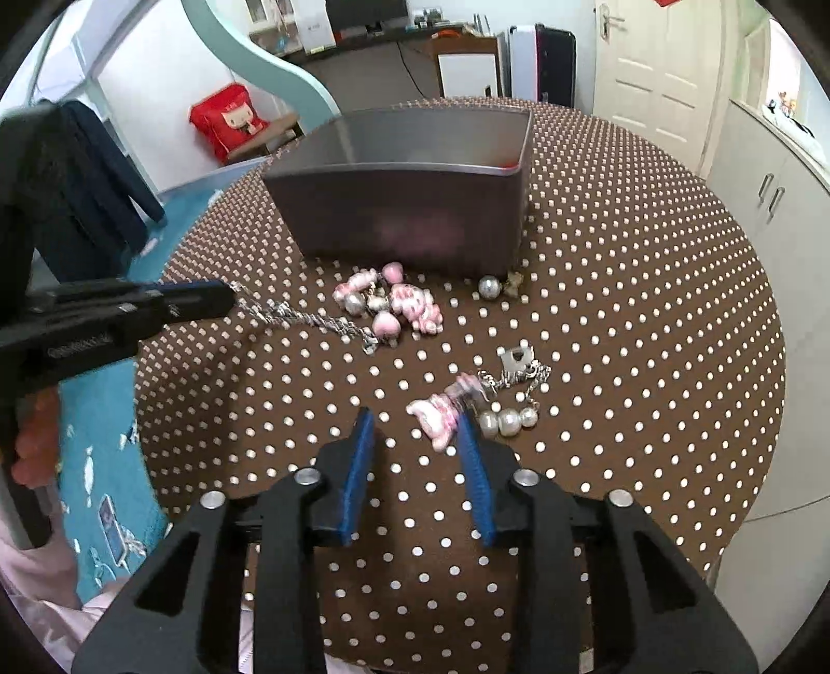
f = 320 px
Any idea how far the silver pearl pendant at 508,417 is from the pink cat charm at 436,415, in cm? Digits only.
3.2
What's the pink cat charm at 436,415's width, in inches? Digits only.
0.7
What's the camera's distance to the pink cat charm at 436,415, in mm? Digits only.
138
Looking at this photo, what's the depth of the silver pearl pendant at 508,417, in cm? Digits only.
13.1
